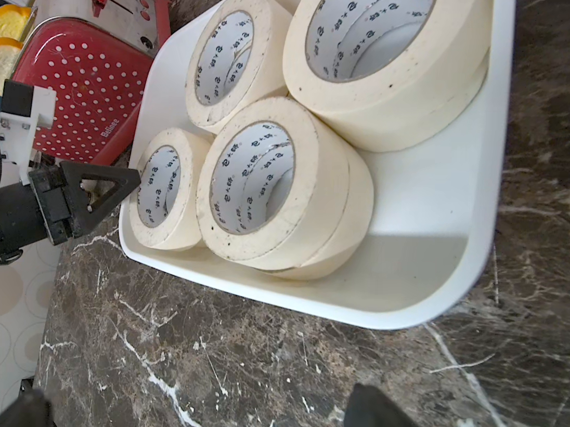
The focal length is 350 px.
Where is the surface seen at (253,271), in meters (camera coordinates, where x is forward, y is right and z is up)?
(0.290, -0.028, -0.045)

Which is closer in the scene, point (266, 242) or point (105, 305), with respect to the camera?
point (266, 242)

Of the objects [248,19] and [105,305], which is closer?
[248,19]

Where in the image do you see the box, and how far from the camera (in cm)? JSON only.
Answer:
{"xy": [420, 199], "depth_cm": 26.4}

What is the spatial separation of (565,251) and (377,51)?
176mm

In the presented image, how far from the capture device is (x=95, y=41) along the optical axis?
1.272ft

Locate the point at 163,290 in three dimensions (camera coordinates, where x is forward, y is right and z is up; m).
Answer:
(0.419, -0.153, -0.090)

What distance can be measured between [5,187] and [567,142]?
0.40 meters

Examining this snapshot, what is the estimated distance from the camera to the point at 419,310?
0.18 m

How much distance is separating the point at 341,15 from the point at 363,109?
0.300 feet

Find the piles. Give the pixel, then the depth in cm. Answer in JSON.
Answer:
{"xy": [331, 204], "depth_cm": 23.3}

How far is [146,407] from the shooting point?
395mm

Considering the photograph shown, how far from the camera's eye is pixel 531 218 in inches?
9.13

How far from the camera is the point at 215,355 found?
0.35 m

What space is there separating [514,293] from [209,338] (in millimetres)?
250

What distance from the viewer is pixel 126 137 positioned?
51.7 cm

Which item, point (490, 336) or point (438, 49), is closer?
point (438, 49)

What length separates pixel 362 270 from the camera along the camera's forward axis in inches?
10.82

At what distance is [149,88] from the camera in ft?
1.32
